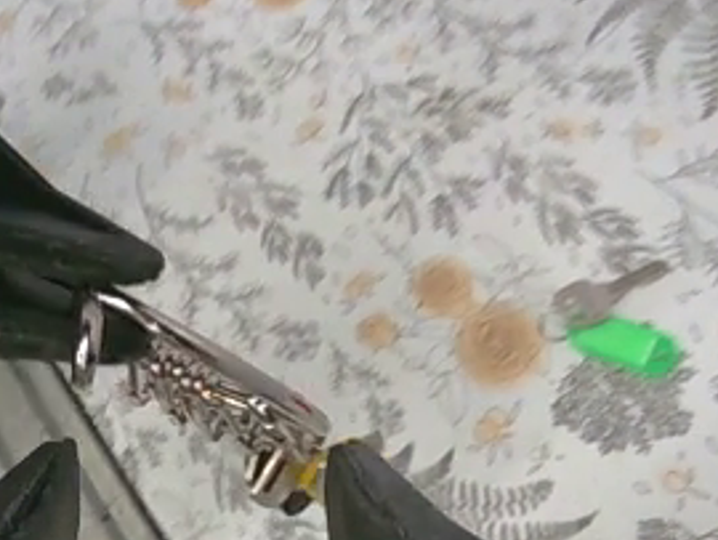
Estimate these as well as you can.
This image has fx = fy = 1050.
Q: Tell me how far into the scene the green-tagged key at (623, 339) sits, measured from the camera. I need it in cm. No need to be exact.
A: 48
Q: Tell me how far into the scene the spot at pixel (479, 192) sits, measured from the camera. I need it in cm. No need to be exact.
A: 53
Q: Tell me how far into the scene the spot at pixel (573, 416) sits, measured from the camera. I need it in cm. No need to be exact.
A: 48
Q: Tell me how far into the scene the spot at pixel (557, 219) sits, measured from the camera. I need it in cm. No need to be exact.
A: 52
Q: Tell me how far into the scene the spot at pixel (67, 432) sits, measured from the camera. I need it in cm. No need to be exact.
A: 52
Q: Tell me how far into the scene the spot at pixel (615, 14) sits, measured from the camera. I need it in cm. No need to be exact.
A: 56
